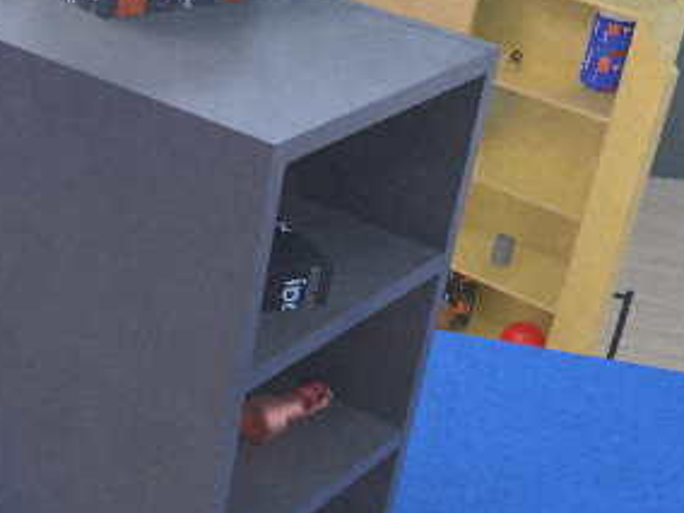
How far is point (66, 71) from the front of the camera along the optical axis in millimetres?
840

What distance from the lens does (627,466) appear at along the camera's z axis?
1410mm

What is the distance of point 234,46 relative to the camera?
913 millimetres

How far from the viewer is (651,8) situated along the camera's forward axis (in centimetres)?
249.4

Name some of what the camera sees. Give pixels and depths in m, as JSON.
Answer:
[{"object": "bolt", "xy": [280, 413], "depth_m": 1.039}]

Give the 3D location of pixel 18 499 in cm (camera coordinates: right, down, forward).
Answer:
(-20.5, 15.6, 96.6)

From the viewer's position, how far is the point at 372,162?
3.435 ft

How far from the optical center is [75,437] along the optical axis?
921 mm

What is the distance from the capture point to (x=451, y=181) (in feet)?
3.35

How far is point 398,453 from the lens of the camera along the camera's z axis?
1107 mm

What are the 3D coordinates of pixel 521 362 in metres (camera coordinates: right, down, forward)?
(0.172, 0.104, 1.549)
